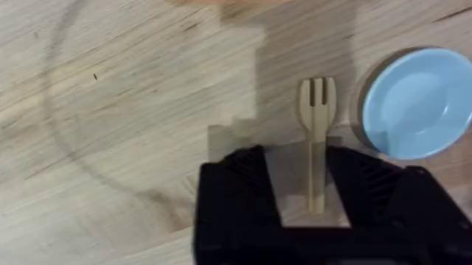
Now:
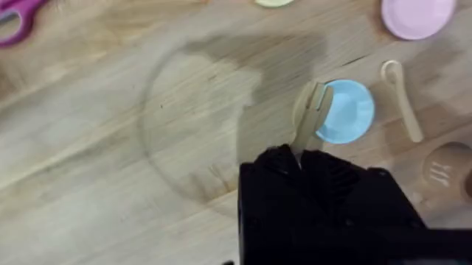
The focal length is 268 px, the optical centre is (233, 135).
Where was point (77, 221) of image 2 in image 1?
out of view
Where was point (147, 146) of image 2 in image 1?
[73, 143]
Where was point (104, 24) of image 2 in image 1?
out of view
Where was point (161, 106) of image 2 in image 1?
[93, 75]
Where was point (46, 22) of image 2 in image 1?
out of view
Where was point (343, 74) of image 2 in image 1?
[433, 38]
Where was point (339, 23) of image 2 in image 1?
out of view
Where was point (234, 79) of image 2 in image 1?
[232, 34]
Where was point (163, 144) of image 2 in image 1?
[102, 142]
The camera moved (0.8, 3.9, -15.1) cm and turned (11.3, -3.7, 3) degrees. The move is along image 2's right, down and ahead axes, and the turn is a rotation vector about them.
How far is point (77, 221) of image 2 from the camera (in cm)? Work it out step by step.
Match in image 1: out of view, so can't triangulate
Depth by eye ≈ 37.9 cm
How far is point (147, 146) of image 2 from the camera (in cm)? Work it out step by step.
Match in image 1: (73, 143)
Lens distortion: small
Without the rotation = (73, 143) rotated by (-11.3, 3.7, -3) degrees = (94, 204)
Disparity in y = 204 - 146 = 58 px
Pixels from centre = 204 - 135 = 69 px
Depth = (focal length * move down - pixels from centre * move ahead) / disparity = (268 * 3.9 - 69 * (-15.1)) / 58 = (1045.2 - (-1041.9)) / 58 = 2087.1 / 58 = 36.0 cm
